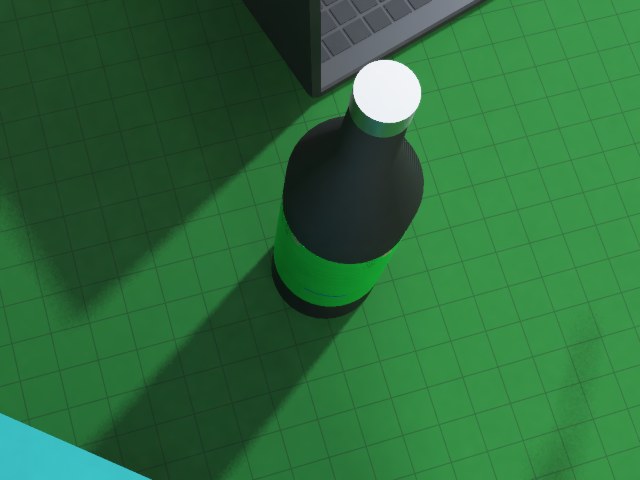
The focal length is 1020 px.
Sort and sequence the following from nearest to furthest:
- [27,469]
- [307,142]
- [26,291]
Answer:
[27,469]
[307,142]
[26,291]

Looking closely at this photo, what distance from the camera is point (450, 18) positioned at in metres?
0.79

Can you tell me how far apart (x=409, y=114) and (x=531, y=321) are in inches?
13.13

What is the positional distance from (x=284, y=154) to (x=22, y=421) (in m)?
0.26

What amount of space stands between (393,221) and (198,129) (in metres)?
0.26

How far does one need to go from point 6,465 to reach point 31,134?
1.383ft

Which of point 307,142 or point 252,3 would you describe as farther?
point 252,3

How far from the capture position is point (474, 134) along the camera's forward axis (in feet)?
2.54

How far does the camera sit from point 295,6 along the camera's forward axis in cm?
64.2

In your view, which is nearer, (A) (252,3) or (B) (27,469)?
(B) (27,469)

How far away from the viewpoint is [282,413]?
2.300 feet

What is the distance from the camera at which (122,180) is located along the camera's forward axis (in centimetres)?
73.8

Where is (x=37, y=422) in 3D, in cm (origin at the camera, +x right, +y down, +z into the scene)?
(-19.0, 12.3, 68.5)

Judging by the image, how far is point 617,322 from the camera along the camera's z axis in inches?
29.18

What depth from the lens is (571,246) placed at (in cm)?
75.5

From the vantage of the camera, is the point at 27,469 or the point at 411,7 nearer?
the point at 27,469

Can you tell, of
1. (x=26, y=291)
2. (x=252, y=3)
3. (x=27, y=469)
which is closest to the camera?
(x=27, y=469)

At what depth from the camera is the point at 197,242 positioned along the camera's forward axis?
0.73 meters

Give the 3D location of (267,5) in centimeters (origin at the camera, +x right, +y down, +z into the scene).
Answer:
(-3.7, -16.4, 71.3)

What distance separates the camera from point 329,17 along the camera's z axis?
776 mm

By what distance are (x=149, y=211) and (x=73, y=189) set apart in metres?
0.06

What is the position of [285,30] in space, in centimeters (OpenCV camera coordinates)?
(-2.4, -14.6, 70.8)

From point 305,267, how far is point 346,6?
10.18 inches
